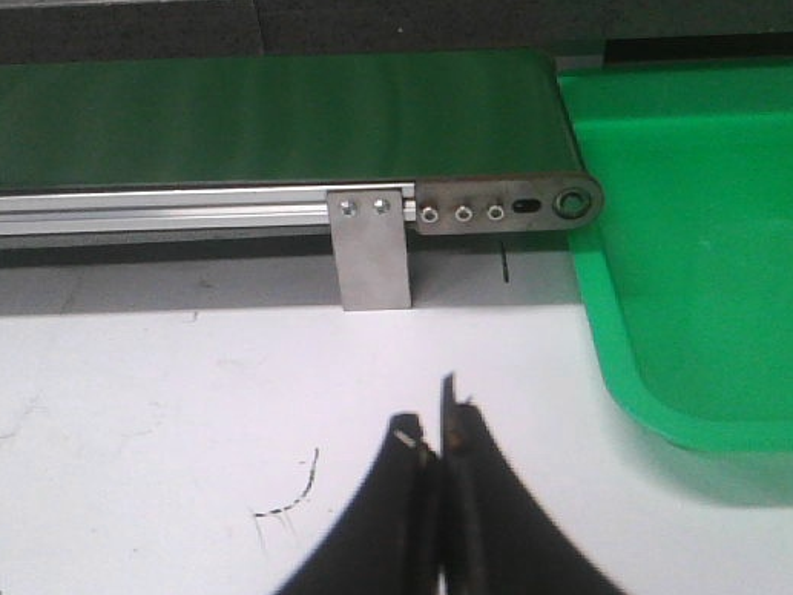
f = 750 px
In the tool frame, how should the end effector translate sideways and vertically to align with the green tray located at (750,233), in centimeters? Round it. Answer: right by 17 cm, down by 6 cm
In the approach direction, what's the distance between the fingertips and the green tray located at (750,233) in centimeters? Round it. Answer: about 29 cm
